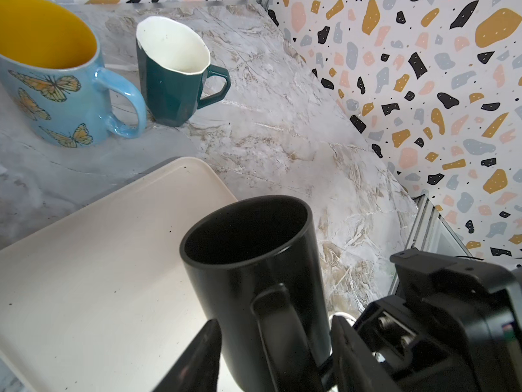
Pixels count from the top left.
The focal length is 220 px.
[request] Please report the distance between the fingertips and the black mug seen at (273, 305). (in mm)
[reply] 14mm.
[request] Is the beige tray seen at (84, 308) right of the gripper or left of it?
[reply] Left.
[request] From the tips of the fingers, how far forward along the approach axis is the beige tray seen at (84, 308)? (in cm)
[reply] 10.2cm.
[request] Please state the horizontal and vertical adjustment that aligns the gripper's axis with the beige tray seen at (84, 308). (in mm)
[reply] 200mm to the left, 104mm down.
